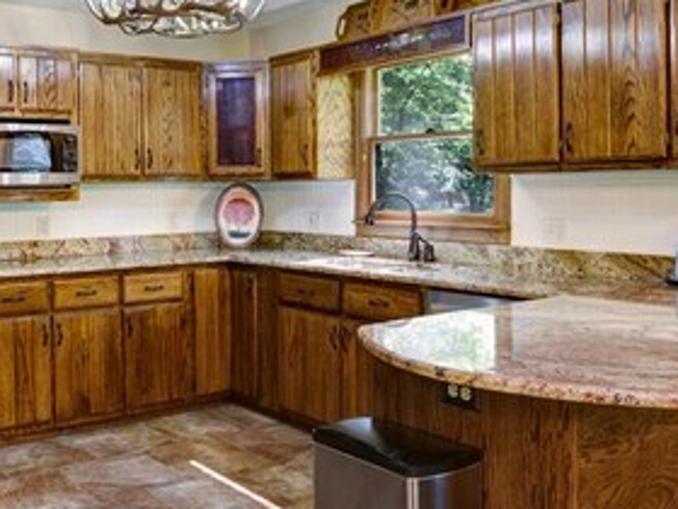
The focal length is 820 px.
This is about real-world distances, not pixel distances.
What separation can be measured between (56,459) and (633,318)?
2.71m

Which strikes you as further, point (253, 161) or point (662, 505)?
point (253, 161)

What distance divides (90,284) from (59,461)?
1.00 metres

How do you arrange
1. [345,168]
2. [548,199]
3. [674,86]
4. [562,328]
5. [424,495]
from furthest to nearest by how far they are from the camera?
[345,168] > [548,199] > [674,86] > [562,328] > [424,495]

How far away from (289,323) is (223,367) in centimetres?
67

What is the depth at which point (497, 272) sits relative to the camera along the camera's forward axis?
4186mm

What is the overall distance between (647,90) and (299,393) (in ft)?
7.59

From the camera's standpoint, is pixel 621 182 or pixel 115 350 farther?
pixel 115 350

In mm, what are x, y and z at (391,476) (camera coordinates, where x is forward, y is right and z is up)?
(2059, 115, -537)

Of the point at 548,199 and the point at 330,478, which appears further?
the point at 548,199

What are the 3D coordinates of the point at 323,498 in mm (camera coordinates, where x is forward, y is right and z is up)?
(2277, -52, -662)

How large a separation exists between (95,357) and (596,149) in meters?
2.73

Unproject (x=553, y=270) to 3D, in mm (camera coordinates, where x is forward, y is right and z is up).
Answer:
(4047, 963, -69)

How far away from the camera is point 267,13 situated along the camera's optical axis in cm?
543

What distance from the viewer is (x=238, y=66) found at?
524 cm

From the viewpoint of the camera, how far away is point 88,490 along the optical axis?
3.54 m

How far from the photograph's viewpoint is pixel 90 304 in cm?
440

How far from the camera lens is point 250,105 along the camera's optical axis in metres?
5.26

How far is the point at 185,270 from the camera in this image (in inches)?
190

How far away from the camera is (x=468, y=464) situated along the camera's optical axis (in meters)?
2.12

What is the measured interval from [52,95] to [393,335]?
311 cm

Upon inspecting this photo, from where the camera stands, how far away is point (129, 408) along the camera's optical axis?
15.1ft

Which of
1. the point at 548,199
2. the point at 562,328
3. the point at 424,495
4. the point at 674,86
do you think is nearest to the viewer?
the point at 424,495
